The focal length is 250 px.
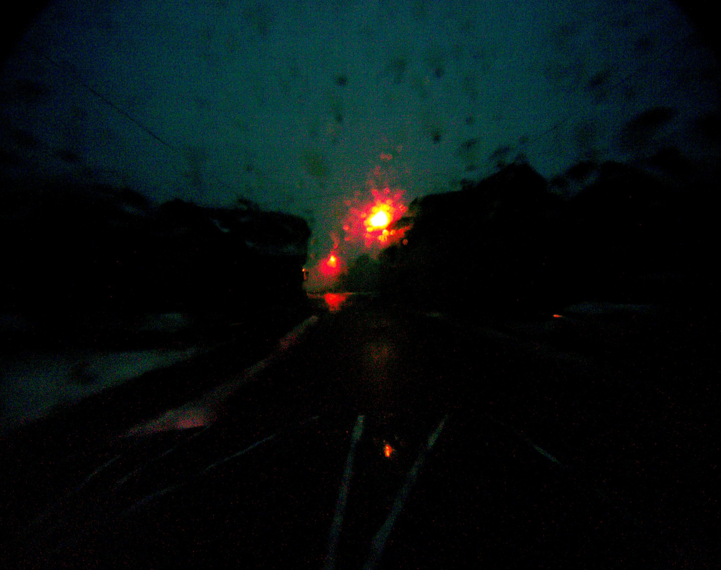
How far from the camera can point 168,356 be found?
5.64 m

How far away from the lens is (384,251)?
31996mm

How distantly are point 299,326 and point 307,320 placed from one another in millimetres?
2452

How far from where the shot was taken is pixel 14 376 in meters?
4.31

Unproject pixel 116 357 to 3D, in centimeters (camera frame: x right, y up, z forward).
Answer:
(-521, -147, 538)

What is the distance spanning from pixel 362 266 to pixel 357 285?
556cm

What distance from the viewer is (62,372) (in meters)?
4.60

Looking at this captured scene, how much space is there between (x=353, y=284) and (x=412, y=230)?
44.4 m

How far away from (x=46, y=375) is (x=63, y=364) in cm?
60

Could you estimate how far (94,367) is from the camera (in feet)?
15.9

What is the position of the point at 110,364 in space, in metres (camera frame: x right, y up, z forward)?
(-4.95, -1.51, 4.98)

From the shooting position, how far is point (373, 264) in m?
72.8

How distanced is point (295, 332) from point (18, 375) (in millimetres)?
5970

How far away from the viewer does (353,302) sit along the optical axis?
88.2 ft

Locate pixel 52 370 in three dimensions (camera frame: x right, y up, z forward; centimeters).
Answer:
(-566, -150, 462)

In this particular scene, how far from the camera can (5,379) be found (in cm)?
403

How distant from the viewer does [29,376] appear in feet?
14.1
